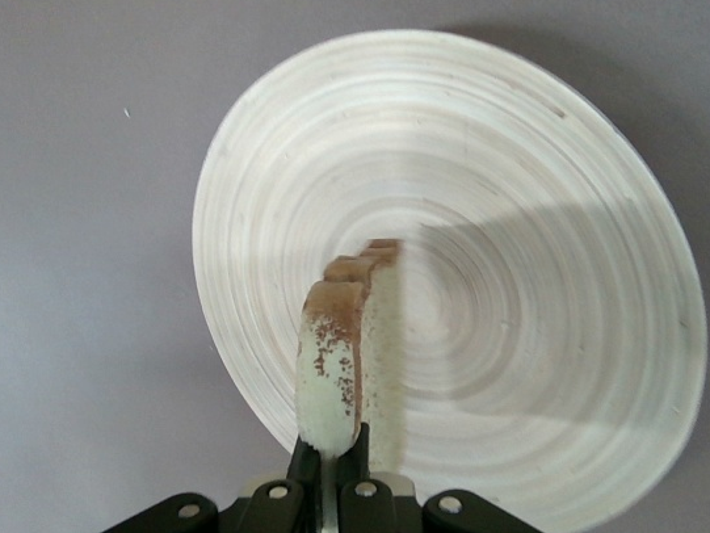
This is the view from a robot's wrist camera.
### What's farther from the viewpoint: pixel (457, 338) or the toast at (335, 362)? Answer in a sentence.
Between the toast at (335, 362) and pixel (457, 338), the one that lies farther from the camera is pixel (457, 338).

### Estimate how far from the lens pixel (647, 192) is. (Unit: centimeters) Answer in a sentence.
The distance from the camera to pixel (647, 192) is 19.8 centimeters.

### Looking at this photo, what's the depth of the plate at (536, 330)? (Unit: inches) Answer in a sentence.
Along the camera's viewing axis, the plate at (536, 330) is 10.4 inches out.

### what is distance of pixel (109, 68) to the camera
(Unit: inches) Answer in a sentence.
The camera is separated from pixel (109, 68) by 15.4 inches.

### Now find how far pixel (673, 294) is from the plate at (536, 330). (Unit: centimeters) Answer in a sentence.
The plate at (536, 330) and pixel (673, 294) are 7.1 centimeters apart.

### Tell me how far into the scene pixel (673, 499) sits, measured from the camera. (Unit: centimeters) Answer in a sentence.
Pixel (673, 499) is at a depth of 27.9 centimeters.

